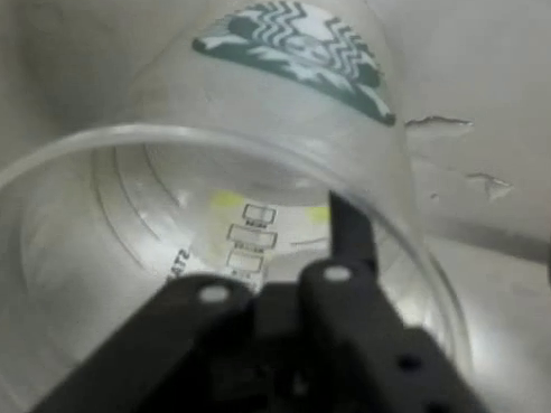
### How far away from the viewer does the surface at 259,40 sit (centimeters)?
17.9 centimeters, roughly.

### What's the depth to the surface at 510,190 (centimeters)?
About 28.3 centimeters.

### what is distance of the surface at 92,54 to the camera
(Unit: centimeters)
27.5 centimeters.

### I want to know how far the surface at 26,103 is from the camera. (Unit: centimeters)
The depth is 28.7 centimeters.

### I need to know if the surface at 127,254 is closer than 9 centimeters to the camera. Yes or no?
no

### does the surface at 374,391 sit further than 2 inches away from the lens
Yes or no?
yes

